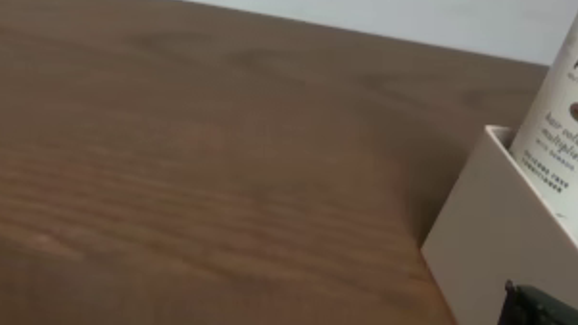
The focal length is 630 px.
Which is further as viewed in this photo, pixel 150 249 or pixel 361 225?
pixel 361 225

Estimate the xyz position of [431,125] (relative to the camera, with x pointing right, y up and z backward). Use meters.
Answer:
(0.109, 0.030, -0.517)

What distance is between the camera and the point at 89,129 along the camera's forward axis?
1.302 ft

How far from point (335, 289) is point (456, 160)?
183 millimetres

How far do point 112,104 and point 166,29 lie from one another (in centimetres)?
13.4

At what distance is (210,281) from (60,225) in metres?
0.085

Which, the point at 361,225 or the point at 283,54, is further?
the point at 283,54

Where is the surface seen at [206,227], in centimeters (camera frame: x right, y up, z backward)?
(-4.8, -3.7, -35.6)

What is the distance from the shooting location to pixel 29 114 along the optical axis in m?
0.393

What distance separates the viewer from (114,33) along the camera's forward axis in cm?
50.8

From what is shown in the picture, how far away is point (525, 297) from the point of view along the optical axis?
0.097 metres

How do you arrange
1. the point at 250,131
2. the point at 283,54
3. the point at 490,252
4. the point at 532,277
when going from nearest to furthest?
the point at 532,277 → the point at 490,252 → the point at 250,131 → the point at 283,54

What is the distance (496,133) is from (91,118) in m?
0.247

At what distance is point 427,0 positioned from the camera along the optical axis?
0.623 metres

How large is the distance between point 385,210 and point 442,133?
127mm

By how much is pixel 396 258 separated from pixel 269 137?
0.122m

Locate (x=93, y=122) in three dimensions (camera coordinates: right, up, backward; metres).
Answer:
(-0.131, 0.026, -0.404)

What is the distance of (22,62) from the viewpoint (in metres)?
0.437

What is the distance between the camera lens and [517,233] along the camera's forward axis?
1.011 feet

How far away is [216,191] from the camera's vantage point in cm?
38.3

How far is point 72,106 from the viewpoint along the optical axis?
411 millimetres

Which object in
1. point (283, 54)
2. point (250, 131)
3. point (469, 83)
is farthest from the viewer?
point (469, 83)

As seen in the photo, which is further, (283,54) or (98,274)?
(283,54)
